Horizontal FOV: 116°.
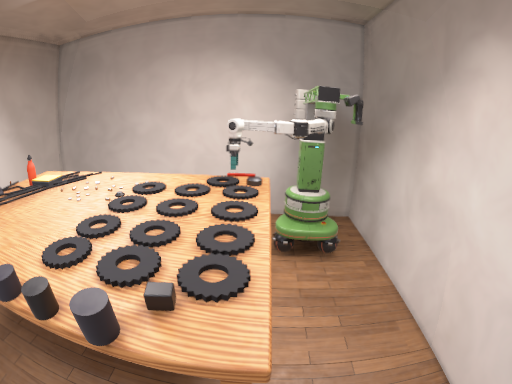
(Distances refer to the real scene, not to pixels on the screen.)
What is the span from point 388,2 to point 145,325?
101.26 inches

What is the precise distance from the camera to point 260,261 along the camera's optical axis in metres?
0.705

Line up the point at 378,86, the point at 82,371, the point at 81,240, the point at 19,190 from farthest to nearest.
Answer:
the point at 378,86 → the point at 19,190 → the point at 82,371 → the point at 81,240

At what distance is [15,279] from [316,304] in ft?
5.147

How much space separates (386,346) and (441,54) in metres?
1.734

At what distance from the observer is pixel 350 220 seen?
9.099 feet

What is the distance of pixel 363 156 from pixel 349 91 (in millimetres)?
719

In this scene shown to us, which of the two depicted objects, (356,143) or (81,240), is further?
(356,143)

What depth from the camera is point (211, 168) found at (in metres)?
2.777

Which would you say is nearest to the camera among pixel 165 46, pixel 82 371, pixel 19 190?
pixel 82 371

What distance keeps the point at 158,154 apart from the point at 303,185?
171.3 cm

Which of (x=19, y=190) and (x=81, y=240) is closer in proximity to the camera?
(x=81, y=240)

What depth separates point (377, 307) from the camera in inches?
56.02

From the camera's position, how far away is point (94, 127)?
266.8cm

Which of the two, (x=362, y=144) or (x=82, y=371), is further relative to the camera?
(x=362, y=144)

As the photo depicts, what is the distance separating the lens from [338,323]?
132.1 cm

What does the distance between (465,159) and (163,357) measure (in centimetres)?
145.7

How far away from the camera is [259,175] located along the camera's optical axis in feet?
9.114

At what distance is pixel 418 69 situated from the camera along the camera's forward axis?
133.6cm

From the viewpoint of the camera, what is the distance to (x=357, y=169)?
8.678ft

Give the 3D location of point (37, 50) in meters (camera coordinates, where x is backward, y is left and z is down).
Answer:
(-1.935, 2.727, -1.766)

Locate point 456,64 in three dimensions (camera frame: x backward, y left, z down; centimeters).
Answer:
(-94.2, -109.7, -69.7)

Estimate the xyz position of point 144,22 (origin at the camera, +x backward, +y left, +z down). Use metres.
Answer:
(-2.244, 1.284, -1.952)
